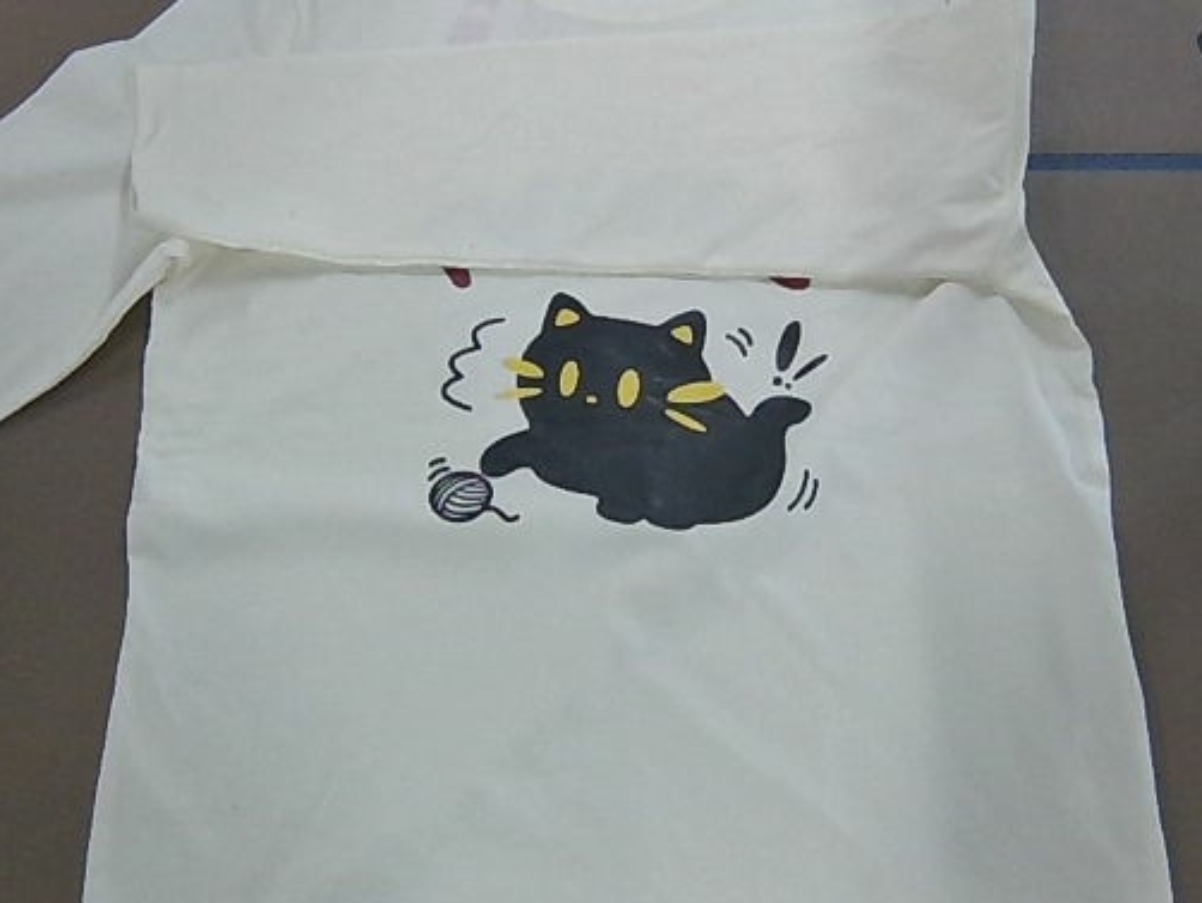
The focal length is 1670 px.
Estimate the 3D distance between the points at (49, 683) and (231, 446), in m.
0.141
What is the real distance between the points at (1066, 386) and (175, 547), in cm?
45.2
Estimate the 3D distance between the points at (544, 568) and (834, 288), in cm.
21.0
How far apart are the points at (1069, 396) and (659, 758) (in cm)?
27.6
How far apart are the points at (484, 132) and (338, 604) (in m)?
0.264
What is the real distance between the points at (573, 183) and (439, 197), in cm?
7.2
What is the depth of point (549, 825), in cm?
77.3
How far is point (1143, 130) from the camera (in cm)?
91.0
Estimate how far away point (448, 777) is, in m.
0.779
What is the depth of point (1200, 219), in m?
0.894
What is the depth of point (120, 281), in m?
0.854
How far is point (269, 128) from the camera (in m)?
0.895
